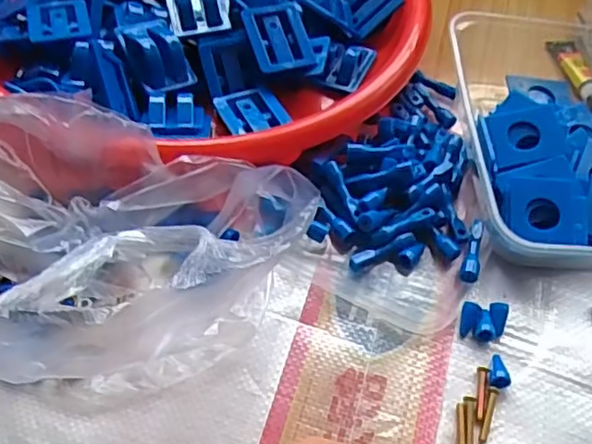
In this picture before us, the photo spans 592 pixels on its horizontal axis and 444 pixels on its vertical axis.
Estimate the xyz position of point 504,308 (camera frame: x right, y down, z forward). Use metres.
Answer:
(0.104, 0.044, 0.315)

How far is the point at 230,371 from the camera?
0.29 m

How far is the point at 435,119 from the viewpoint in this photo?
39.5 centimetres

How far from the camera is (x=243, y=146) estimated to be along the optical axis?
341mm

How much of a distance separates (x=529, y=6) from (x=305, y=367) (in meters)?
0.34

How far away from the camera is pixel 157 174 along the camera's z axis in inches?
12.29

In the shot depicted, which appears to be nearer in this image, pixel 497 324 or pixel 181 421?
pixel 181 421

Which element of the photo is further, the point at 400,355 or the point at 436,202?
the point at 436,202

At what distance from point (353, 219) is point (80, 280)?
0.14 meters

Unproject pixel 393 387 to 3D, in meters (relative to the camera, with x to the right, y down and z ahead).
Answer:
(0.046, 0.077, 0.291)

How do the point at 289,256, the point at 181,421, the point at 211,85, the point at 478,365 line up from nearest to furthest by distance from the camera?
the point at 181,421 < the point at 478,365 < the point at 289,256 < the point at 211,85

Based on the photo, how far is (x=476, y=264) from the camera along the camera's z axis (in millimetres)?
324

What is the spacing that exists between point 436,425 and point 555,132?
6.99 inches

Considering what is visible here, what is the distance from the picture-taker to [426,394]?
0.29m

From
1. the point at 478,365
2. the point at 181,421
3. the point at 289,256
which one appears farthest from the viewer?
the point at 289,256

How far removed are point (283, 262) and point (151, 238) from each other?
0.267 feet

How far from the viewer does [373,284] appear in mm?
327

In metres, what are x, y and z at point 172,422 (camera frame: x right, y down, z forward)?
(-0.054, 0.088, 0.272)

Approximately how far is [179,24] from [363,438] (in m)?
0.26

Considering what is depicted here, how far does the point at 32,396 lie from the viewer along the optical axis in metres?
0.28

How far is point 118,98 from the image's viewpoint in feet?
1.16

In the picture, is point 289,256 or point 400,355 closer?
point 400,355
